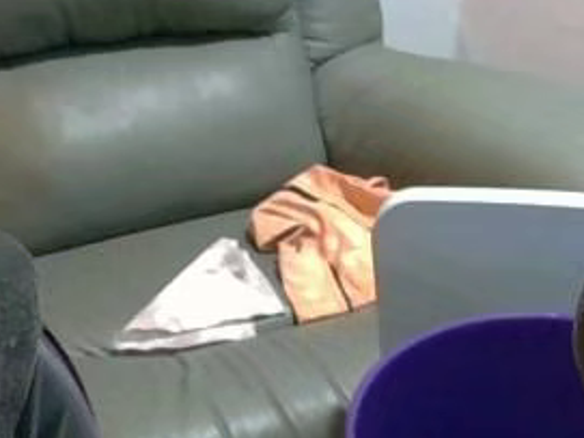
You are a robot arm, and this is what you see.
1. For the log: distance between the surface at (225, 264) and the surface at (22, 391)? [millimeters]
898
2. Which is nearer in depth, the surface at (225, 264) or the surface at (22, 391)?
surface at (22, 391)
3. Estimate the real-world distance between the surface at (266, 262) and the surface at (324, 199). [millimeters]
126
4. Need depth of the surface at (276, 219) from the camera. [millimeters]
1031
